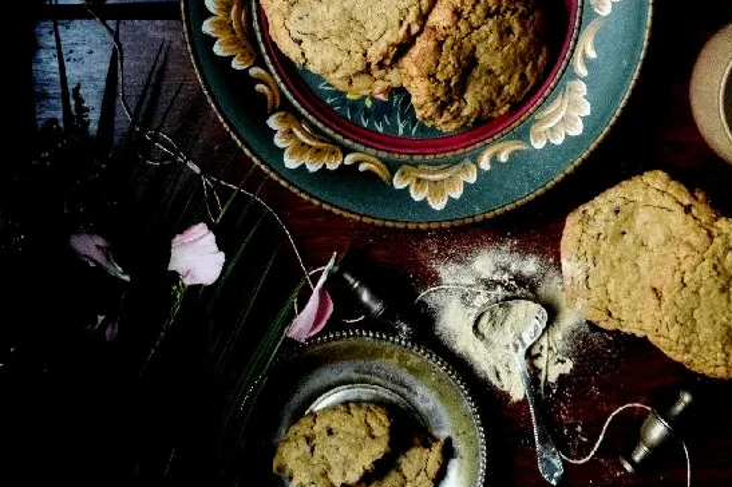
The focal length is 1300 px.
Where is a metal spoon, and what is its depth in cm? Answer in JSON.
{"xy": [531, 395], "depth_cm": 70.9}
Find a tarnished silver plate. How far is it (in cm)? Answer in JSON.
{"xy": [398, 392], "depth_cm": 70.7}
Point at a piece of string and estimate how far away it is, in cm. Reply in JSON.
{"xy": [602, 435], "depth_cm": 71.3}
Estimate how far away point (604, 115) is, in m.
0.687
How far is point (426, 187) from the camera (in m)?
0.699
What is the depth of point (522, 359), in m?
0.709
